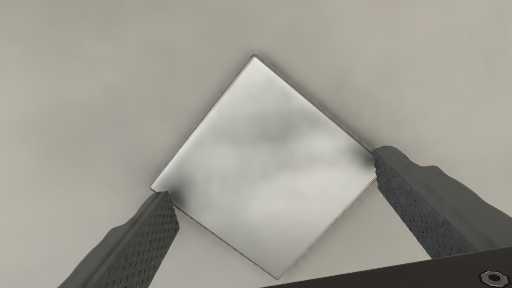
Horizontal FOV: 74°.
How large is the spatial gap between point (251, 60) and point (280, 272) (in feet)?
0.424

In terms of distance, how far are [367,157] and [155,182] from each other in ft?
0.403

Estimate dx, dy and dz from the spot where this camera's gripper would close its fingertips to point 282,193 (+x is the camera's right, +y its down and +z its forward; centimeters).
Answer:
(0.7, 0.4, 1.5)

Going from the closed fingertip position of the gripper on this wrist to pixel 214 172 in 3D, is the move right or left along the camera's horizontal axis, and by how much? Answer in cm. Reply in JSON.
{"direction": "left", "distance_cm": 3.2}

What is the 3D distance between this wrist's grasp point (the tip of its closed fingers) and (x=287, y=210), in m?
0.025

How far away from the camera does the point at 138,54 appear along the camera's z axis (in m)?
0.185

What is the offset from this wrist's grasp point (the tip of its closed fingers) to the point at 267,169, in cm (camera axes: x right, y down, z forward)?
(-0.2, -1.0, 1.2)

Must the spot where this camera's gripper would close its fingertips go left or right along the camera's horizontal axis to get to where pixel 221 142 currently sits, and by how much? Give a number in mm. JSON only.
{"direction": "left", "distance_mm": 28}

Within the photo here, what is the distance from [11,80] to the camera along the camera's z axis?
0.189 metres

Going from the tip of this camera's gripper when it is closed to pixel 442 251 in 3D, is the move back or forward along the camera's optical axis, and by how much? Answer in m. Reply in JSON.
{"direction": "back", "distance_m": 0.076}

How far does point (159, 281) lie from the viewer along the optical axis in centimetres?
22.0

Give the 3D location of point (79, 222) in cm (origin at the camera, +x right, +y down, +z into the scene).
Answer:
(-10.9, 4.8, 21.0)

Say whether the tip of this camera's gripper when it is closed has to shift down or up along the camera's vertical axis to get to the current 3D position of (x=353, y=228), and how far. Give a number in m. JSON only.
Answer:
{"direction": "down", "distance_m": 0.027}

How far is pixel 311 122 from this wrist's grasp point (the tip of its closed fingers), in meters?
0.043

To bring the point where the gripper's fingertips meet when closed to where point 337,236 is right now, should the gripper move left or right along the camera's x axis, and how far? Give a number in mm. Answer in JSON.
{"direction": "right", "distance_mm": 42}

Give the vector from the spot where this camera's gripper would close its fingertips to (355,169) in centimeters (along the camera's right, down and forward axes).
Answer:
(4.8, -1.0, 1.1)

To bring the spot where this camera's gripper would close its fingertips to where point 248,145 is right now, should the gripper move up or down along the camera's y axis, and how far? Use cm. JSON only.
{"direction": "up", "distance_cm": 2.4}

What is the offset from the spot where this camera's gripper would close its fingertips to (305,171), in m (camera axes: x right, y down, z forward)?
(0.020, -0.009, 0.012)

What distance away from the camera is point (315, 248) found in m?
0.213

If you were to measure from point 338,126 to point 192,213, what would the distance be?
0.099m
